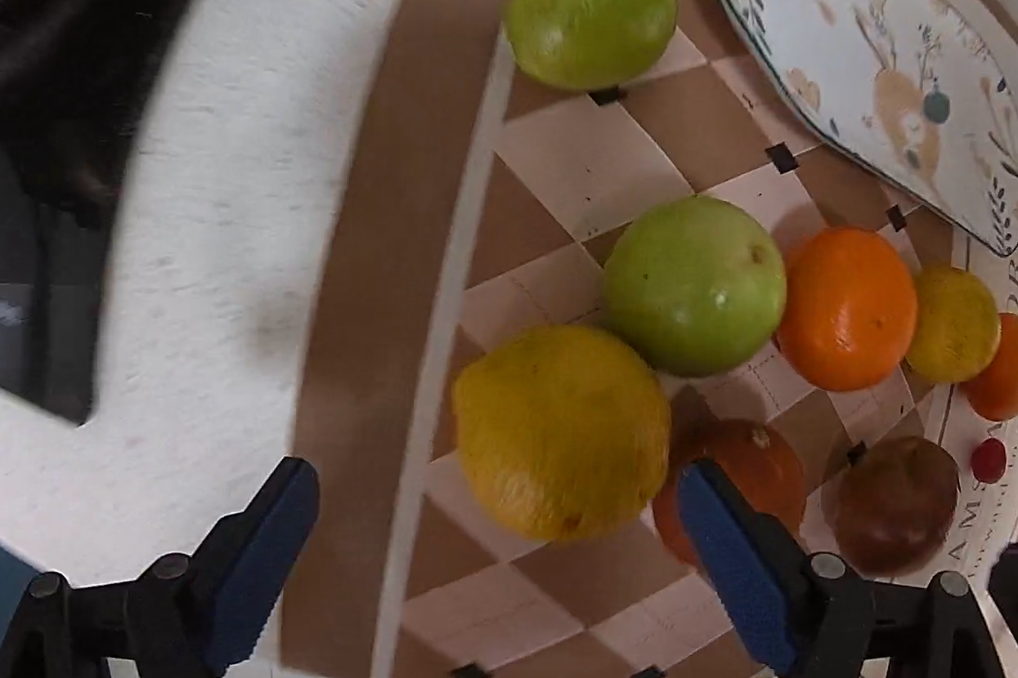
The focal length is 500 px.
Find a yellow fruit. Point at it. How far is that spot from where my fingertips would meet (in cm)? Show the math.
Where the fingertips would meet: pixel (495, 452), depth ≈ 13.1 cm
Yellow fruit: pixel (562, 417), depth ≈ 12.5 cm
Ahead = object depth - fingertip depth = 12.5 - 13.1 = -0.6 cm
Right of the fingertips ≈ 1.7 cm
Down from the fingertips ≈ -1.0 cm
Distance = sqrt(ahead^2 + right^2 + down^2) = sqrt((-0.6)^2 + 1.7^2 + (-1.0)^2) = 2.1 cm
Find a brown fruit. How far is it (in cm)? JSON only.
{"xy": [890, 510], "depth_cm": 14.5}
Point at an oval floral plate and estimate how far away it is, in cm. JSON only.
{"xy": [858, 42], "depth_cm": 19.1}
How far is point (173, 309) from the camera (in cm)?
17.0
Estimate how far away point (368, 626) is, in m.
0.184
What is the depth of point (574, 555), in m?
0.192
